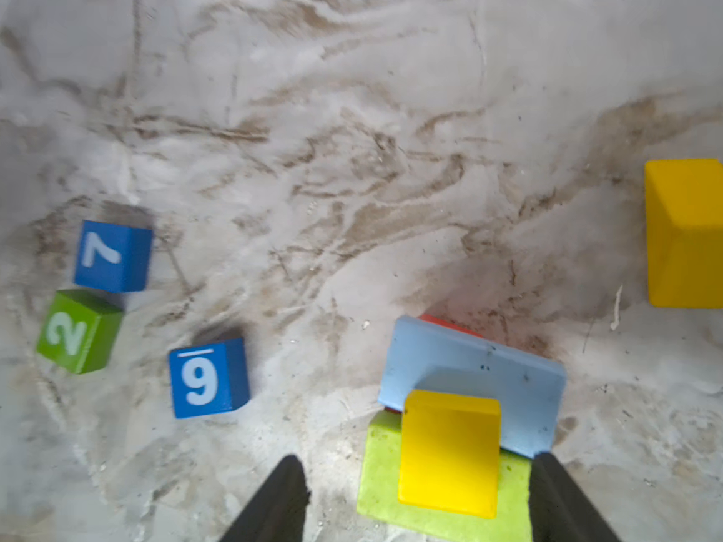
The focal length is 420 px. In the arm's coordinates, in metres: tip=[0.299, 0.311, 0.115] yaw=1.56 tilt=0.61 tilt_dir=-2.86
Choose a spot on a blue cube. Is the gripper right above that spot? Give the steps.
Blue cube: at (112, 249)
Spot straight below the gripper: (436, 427)
Offset right in the image ≈ -0.166 m
Offset up in the image ≈ 0.058 m
Image right, in the arm's axes = (cos(yaw), sin(yaw)) = (cos(1.56), sin(1.56)) = (0.011, 1.000)
Image up, in the arm's axes = (-sin(yaw), cos(yaw)) = (-1.000, 0.011)
Move = offset right * image right + offset up * image up = -0.166 * (0.011, 1.000) + 0.058 * (-1.000, 0.011) = (-0.060, -0.165) m
Target = tip + move = (0.299, 0.311) + (-0.060, -0.165) = (0.239, 0.146) m
Distance to move = sqrt((-0.060)^2 + (-0.165)^2) = 0.176 m
Lined up (within 0.02 m)? 0.176 >= 0.02, so no
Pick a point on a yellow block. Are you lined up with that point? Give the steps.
Yellow block: at (703, 220)
Spot straight below the gripper: (436, 427)
Offset right in the image ≈ 0.092 m
Offset up in the image ≈ 0.062 m
Image right, in the arm's axes = (cos(yaw), sin(yaw)) = (cos(1.56), sin(1.56)) = (0.011, 1.000)
Image up, in the arm's axes = (-sin(yaw), cos(yaw)) = (-1.000, 0.011)
Move = offset right * image right + offset up * image up = 0.092 * (0.011, 1.000) + 0.062 * (-1.000, 0.011) = (-0.061, 0.093) m
Target = tip + move = (0.299, 0.311) + (-0.061, 0.093) = (0.238, 0.404) m
Distance to move = sqrt((-0.061)^2 + 0.093^2) = 0.111 m
Lined up (within 0.02 m)? 0.111 >= 0.02, so no
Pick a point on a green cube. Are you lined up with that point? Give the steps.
Green cube: at (83, 320)
Spot straight below the gripper: (436, 427)
Offset right in the image ≈ -0.180 m
Offset up in the image ≈ 0.026 m
Image right, in the arm's axes = (cos(yaw), sin(yaw)) = (cos(1.56), sin(1.56)) = (0.011, 1.000)
Image up, in the arm's axes = (-sin(yaw), cos(yaw)) = (-1.000, 0.011)
Move = offset right * image right + offset up * image up = -0.180 * (0.011, 1.000) + 0.026 * (-1.000, 0.011) = (-0.028, -0.180) m
Target = tip + move = (0.299, 0.311) + (-0.028, -0.180) = (0.271, 0.131) m
Distance to move = sqrt((-0.028)^2 + (-0.180)^2) = 0.182 m
Lined up (within 0.02 m)? 0.182 >= 0.02, so no
